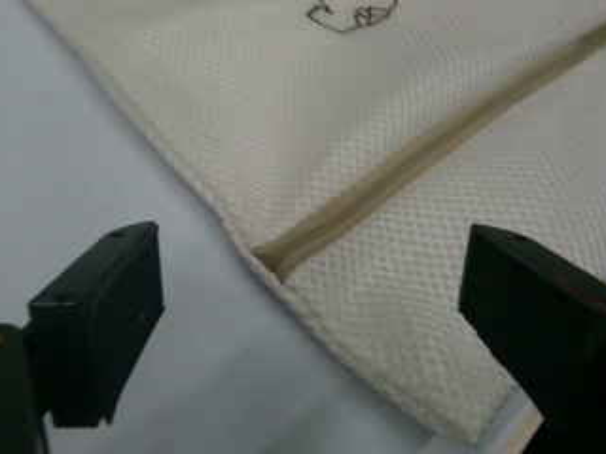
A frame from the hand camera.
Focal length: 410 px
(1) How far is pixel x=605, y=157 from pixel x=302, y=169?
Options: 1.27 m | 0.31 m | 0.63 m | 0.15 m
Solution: 0.15 m
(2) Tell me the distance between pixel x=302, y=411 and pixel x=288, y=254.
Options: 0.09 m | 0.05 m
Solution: 0.05 m
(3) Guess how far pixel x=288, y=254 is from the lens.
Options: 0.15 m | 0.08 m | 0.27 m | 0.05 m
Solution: 0.15 m
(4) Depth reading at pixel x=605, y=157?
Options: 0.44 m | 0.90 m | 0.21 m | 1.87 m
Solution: 0.21 m
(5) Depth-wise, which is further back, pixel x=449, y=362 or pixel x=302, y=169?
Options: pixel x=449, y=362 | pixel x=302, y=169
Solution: pixel x=302, y=169
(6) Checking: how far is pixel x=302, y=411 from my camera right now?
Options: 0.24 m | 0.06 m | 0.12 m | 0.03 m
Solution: 0.12 m
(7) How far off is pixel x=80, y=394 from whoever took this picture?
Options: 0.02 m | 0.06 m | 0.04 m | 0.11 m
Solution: 0.06 m
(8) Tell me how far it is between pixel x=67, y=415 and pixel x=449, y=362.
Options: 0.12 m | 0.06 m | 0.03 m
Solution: 0.12 m
